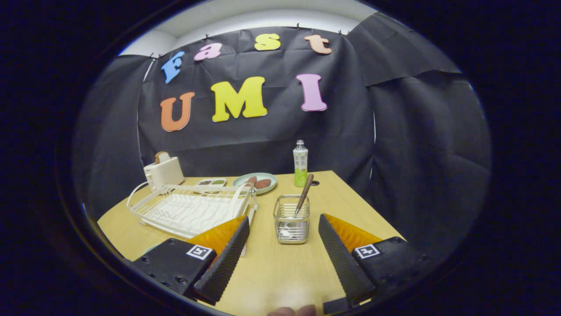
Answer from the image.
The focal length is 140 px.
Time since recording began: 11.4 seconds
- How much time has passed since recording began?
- 11.4 seconds have passed since recording began.
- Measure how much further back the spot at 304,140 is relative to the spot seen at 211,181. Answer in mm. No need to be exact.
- About 187 mm
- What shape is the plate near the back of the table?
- Round
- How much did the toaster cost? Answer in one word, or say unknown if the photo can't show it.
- Unknown
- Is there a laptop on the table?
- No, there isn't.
